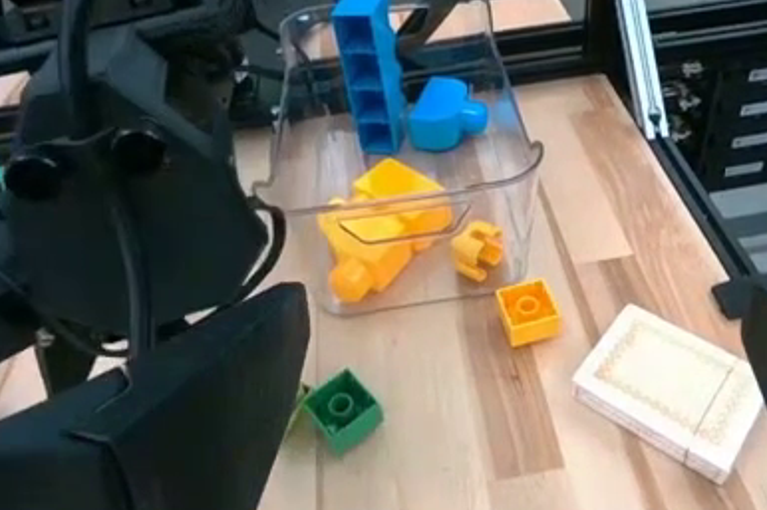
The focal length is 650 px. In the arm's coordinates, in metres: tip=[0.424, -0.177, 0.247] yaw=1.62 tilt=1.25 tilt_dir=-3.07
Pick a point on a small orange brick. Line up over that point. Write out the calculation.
Small orange brick: pixel (527, 312)
Where the gripper would land: below the image
Error right in the image ≈ 0.006 m
Error up in the image ≈ 0.195 m
Image right, in the arm's axes = (cos(yaw), sin(yaw)) = (cos(1.62), sin(1.62)) = (-0.049, 0.999)
Image up, in the arm's axes = (-sin(yaw), cos(yaw)) = (-0.999, -0.049)
Move = error right * image right + error up * image up = 0.006 * (-0.049, 0.999) + 0.195 * (-0.999, -0.049) = (-0.195, -0.004) m
New position = tip + move = (0.424, -0.177) + (-0.195, -0.004) = (0.229, -0.181) m
Distance to move = sqrt((-0.195)^2 + (-0.004)^2) = 0.195 m
Lined up already (within 0.02 m)? 0.195 >= 0.02, so no
